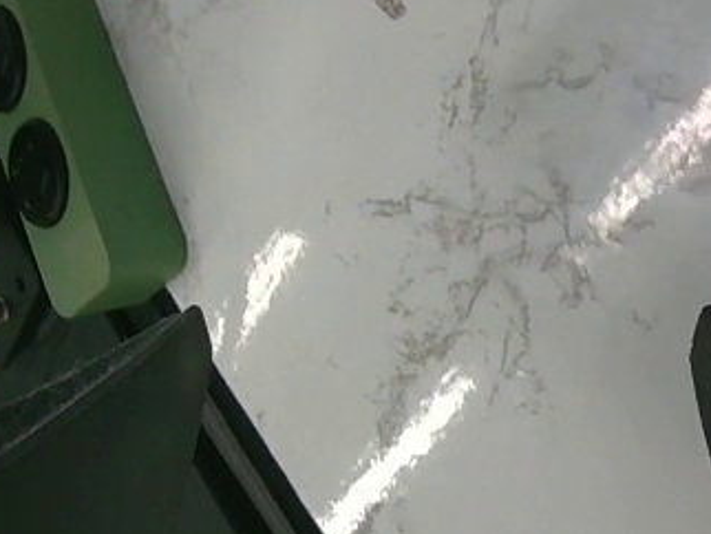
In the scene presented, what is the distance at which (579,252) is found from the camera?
0.198m

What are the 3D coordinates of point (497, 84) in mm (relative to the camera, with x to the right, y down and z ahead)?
(35, -44, 206)

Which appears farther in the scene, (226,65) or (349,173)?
(226,65)

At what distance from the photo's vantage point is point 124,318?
1.122 ft

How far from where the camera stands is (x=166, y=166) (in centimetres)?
30.4

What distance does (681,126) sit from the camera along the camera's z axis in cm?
17.5

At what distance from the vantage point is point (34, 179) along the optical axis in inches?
12.03

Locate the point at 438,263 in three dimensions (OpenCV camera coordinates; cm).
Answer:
(2.2, -0.1, 22.8)

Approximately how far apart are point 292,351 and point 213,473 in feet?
0.225

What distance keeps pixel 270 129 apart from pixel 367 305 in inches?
2.47

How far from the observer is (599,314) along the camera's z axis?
0.197 m

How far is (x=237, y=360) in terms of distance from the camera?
294 millimetres

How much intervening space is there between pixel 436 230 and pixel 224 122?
0.294ft

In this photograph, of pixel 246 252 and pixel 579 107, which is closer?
pixel 579 107

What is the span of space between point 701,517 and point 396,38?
0.456ft

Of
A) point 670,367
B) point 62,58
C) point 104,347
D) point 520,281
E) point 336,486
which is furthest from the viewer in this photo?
point 104,347

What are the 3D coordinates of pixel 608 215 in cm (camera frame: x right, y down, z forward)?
(5.7, -1.2, 19.1)

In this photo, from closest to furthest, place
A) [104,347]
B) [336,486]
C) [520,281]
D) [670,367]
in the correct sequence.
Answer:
[670,367] < [520,281] < [336,486] < [104,347]

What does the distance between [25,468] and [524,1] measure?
15.1cm

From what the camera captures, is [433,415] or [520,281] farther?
[433,415]

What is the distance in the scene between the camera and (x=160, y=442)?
0.131m

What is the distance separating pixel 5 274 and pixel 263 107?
0.163 meters

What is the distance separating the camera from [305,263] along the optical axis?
0.864ft
